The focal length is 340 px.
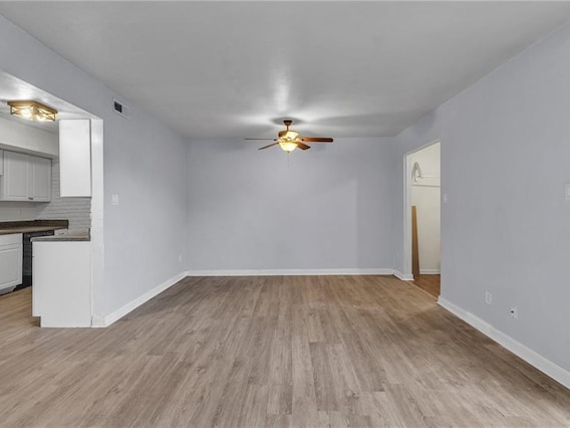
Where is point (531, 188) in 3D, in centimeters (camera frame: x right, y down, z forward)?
(203, -21, 283)

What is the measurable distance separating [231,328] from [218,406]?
4.77 feet

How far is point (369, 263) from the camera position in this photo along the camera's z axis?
648 cm

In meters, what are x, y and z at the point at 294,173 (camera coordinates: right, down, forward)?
(0.18, -0.77, 6.46)

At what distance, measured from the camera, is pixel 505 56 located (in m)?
3.01

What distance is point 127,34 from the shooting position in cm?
257

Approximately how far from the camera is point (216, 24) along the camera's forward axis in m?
2.43

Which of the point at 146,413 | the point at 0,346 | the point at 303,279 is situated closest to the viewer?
the point at 146,413

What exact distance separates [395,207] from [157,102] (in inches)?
173

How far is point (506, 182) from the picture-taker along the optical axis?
316 cm

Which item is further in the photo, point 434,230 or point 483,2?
point 434,230

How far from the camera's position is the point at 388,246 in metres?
6.48

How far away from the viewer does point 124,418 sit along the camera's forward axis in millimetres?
2051

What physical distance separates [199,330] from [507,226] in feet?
10.4

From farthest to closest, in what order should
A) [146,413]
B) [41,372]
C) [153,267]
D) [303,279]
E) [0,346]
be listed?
[303,279] > [153,267] > [0,346] > [41,372] > [146,413]

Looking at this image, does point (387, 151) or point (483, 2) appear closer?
point (483, 2)

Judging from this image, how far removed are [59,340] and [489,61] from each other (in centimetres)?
481

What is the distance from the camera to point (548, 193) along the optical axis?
2643 mm

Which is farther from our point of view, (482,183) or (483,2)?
(482,183)

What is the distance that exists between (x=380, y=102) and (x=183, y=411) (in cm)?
387

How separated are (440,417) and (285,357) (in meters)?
1.26

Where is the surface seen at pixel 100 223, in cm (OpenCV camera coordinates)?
(-199, 10, 365)

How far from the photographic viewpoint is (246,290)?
208 inches
